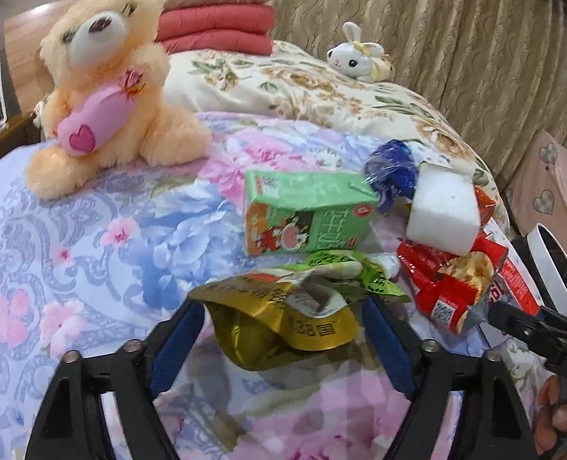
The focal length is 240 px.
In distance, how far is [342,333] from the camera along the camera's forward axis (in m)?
0.100

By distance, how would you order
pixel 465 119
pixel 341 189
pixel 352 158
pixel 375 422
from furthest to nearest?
pixel 465 119 > pixel 352 158 > pixel 341 189 > pixel 375 422

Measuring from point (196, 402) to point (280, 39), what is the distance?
1617 millimetres

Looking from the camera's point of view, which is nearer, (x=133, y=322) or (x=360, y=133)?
(x=133, y=322)

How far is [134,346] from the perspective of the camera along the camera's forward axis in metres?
0.065

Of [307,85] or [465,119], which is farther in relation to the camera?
[465,119]

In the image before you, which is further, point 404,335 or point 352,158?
point 352,158

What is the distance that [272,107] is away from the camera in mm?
399

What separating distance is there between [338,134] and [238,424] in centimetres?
34.4

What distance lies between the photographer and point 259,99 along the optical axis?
1.312 ft

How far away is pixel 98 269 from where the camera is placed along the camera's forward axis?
128 millimetres

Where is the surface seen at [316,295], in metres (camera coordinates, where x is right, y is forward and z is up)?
(0.014, 0.101, -0.028)

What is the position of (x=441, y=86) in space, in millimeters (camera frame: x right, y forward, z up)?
(984, 1075, 898)

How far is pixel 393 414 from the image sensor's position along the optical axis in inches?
3.80

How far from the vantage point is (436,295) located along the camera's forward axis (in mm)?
134

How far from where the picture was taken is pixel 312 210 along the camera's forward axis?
0.501ft

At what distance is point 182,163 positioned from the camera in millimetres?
214

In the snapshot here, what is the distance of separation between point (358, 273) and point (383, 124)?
0.401 meters

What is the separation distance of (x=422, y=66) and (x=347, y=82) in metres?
1.068

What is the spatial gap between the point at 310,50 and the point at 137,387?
1.605 m

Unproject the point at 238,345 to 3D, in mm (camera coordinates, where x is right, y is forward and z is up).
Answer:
(-19, 93, -49)

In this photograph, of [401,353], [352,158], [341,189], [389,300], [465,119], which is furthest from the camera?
[465,119]

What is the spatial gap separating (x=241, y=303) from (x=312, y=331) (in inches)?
1.28
